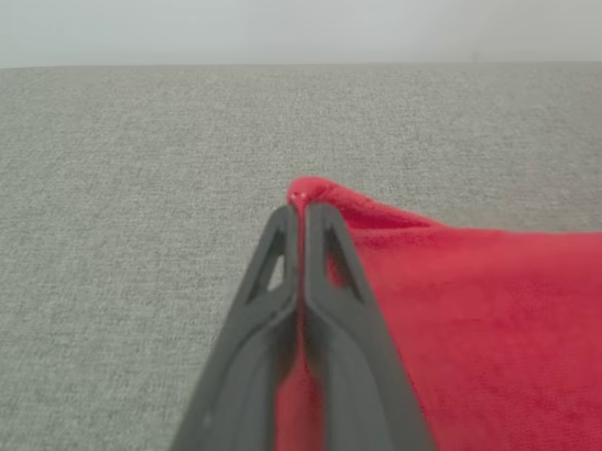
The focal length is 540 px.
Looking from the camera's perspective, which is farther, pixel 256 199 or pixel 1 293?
pixel 256 199

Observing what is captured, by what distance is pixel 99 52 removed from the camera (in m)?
0.49

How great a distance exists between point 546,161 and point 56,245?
0.21m

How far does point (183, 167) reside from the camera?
0.23m

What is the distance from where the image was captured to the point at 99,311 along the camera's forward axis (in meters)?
0.18

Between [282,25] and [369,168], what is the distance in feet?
0.96

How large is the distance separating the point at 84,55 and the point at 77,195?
1.088 feet

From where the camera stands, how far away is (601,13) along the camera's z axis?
46.0cm

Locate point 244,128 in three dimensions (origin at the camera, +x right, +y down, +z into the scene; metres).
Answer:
(-0.027, -0.048, 0.259)

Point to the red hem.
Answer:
(372,215)

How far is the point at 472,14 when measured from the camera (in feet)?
1.52

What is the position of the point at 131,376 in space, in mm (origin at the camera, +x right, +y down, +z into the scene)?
(-50, 45, 159)

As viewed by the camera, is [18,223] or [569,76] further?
[569,76]

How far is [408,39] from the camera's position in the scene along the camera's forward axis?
48.1 cm

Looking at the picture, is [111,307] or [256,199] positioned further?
[256,199]

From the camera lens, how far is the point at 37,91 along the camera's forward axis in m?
0.30

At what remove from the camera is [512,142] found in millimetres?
248

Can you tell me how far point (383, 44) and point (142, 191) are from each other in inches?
13.24
